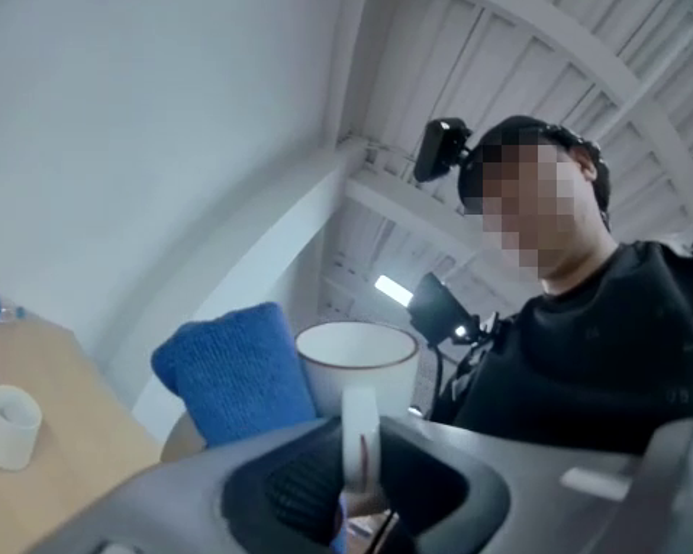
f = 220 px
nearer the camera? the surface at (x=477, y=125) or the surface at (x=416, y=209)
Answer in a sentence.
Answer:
The nearer one is the surface at (x=477, y=125).
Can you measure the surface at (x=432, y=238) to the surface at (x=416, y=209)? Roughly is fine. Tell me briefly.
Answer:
About 28 centimeters apart.
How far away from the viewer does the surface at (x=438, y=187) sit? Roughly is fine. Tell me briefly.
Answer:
Looks like 181 centimeters.
